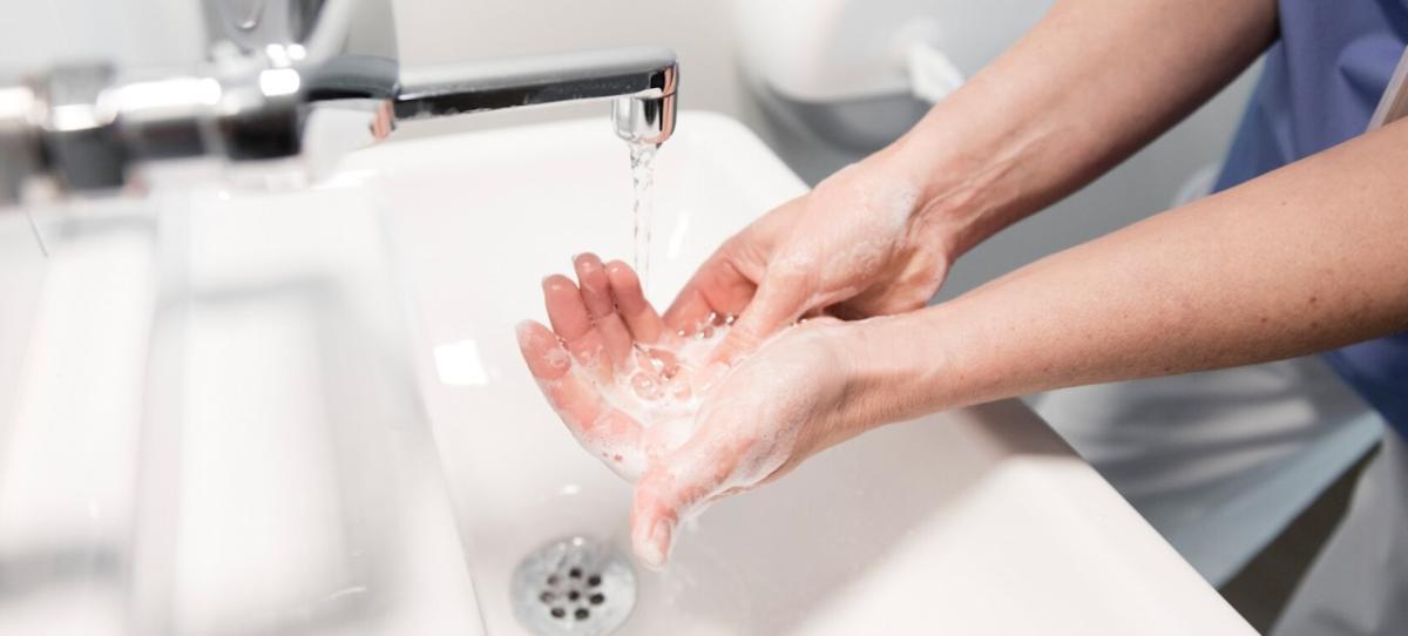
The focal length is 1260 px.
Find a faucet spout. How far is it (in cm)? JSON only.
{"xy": [554, 83], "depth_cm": 66.0}
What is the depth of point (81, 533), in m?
0.651
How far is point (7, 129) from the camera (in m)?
0.541
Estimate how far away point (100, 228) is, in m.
0.789
